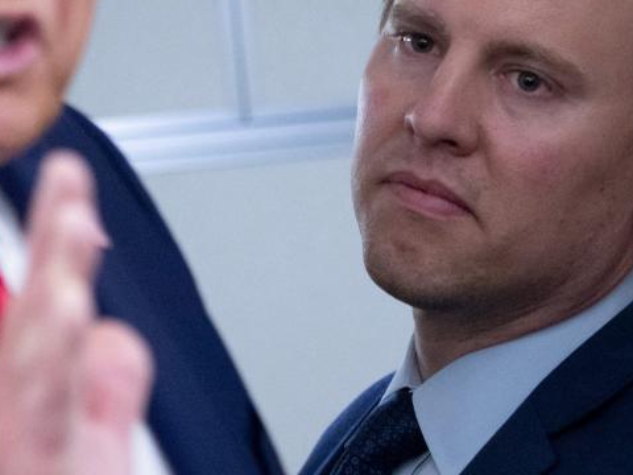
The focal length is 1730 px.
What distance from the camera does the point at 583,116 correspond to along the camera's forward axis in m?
1.63

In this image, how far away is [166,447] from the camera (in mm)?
876

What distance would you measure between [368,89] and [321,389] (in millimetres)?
2411

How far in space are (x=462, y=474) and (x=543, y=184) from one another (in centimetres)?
28

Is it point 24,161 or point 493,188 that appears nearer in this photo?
point 24,161

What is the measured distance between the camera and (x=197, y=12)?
13.5 ft

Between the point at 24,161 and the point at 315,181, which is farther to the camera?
the point at 315,181

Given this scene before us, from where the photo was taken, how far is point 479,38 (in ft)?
5.35

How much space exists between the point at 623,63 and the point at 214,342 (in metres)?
0.72

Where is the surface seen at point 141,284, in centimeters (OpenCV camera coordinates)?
(-10, 3, 101)

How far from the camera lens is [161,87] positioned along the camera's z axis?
4122mm

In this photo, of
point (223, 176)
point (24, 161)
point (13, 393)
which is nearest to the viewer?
point (13, 393)

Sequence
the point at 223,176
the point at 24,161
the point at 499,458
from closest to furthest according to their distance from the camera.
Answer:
the point at 24,161 < the point at 499,458 < the point at 223,176

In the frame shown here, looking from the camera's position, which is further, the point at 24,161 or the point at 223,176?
the point at 223,176

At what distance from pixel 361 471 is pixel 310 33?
2.56 m

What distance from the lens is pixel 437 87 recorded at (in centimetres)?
162

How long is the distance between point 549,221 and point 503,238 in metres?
0.05

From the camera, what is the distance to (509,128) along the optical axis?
5.28 feet

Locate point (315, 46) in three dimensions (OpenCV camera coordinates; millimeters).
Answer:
(-2, -456, 4124)

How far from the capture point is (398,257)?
161 centimetres

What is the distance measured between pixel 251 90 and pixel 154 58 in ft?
0.79

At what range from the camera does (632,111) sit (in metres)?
1.65

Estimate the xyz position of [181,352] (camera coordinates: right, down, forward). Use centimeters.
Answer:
(-8, 7, 101)
